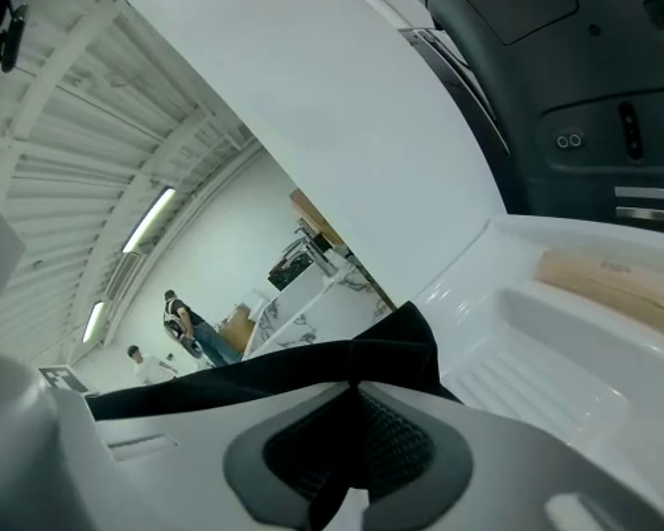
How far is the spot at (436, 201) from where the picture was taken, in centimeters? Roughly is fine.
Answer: 26 cm.
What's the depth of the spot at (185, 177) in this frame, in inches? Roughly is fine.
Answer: 106 in.
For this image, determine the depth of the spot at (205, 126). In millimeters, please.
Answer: 2097 mm.
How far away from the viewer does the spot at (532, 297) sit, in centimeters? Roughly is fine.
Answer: 15 cm.
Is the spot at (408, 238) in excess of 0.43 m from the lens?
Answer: Nope.
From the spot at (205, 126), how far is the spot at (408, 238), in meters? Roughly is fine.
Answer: 3.05 m.
